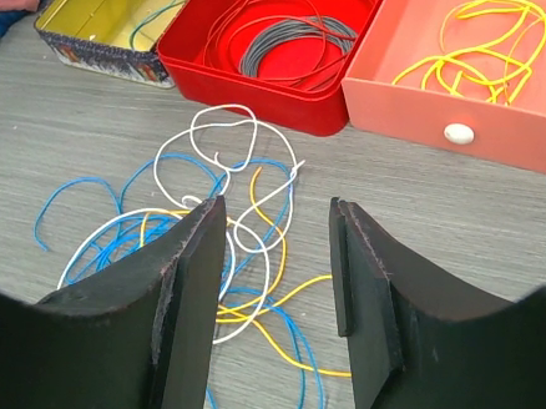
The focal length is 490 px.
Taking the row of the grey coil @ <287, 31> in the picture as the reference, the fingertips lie below it.
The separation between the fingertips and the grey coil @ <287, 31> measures 15 in.
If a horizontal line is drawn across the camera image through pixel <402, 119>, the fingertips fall below it.
